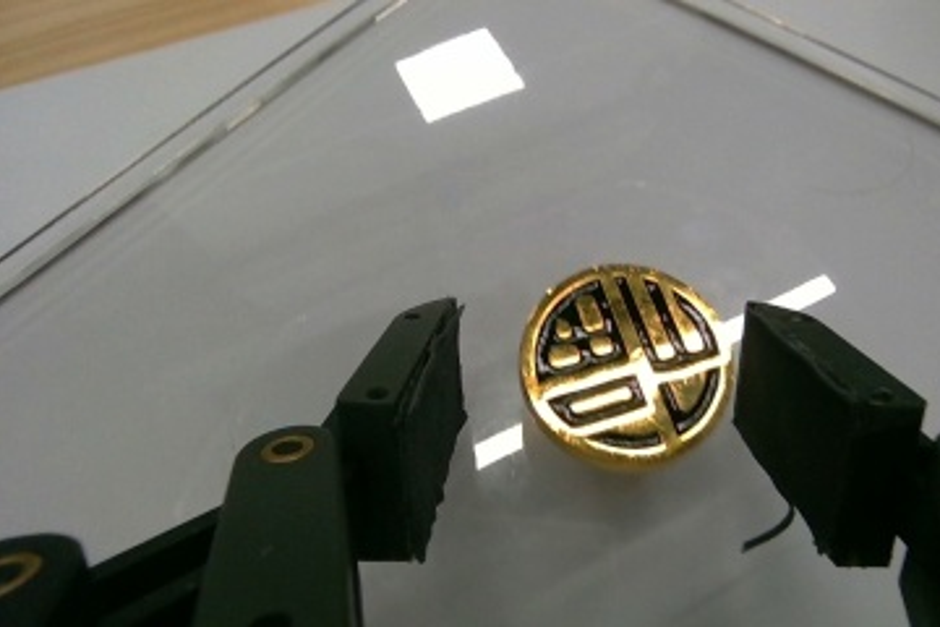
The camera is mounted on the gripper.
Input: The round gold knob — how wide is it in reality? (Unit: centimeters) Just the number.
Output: 3.2
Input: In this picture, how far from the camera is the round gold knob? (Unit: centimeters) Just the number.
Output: 9.0
